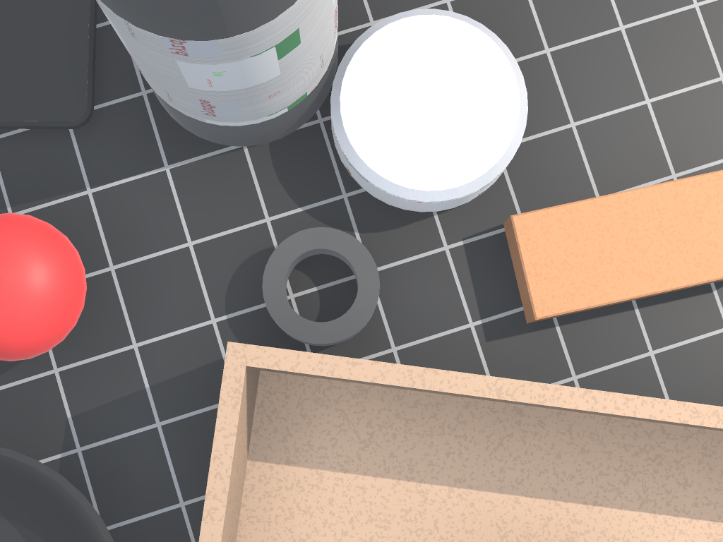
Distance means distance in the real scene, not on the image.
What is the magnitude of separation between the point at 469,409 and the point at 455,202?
0.092 metres

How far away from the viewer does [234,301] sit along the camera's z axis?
0.512 metres

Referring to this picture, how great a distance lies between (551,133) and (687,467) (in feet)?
0.528

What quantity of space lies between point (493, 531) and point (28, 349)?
0.213 metres

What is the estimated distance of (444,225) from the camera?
518mm

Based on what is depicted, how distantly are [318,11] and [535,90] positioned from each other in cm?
15.5

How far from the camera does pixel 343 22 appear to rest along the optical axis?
527 millimetres

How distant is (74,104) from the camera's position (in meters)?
0.513

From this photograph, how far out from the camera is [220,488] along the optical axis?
1.409 ft

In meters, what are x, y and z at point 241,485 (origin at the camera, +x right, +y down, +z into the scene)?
(-0.051, 0.092, 0.489)

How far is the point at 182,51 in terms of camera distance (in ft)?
1.241

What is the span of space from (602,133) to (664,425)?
0.134m

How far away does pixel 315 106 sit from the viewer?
0.512 meters

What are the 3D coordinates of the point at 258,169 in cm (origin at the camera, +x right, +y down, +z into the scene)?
(-4.7, -4.6, 51.9)

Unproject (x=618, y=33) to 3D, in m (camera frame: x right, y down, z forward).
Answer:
(0.118, -0.110, 0.529)

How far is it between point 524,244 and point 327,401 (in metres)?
0.110

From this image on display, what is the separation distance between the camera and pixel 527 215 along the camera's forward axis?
0.494m

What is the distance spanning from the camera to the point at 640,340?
51.3 cm
